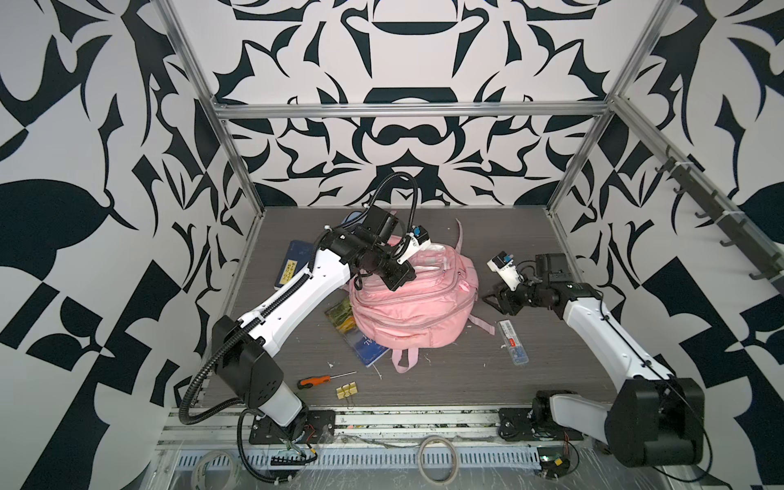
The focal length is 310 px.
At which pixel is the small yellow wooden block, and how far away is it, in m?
(343, 391), 0.788 m
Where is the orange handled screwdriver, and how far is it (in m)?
(304, 383), 0.798 m
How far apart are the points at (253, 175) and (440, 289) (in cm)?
83.8
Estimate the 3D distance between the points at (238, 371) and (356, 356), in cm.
46.1
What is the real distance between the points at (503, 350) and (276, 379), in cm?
64.3
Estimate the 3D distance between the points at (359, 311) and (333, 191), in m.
0.607
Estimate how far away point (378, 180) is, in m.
1.191
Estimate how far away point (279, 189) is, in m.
1.217
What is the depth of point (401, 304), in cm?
75.8
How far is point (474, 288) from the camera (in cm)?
89.9
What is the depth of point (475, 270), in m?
0.972
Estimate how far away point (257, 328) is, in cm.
44.1
